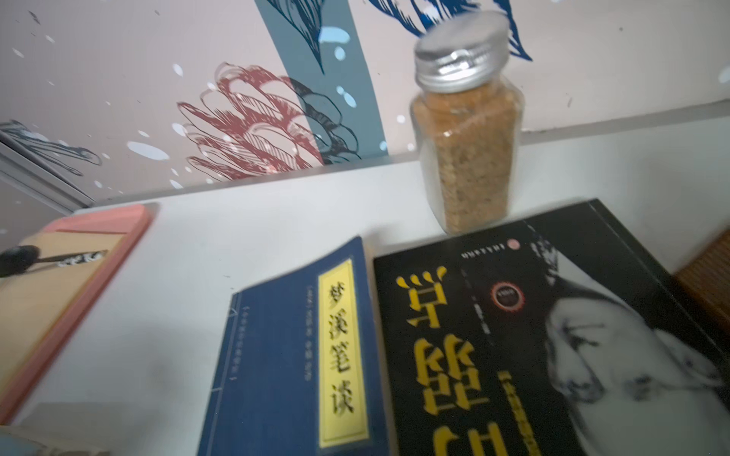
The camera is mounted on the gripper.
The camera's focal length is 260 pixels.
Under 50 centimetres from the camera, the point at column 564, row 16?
Yes
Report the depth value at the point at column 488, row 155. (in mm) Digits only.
166
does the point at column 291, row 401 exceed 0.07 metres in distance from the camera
Yes
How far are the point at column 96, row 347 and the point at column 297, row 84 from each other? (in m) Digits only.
0.34
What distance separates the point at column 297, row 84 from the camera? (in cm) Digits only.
30
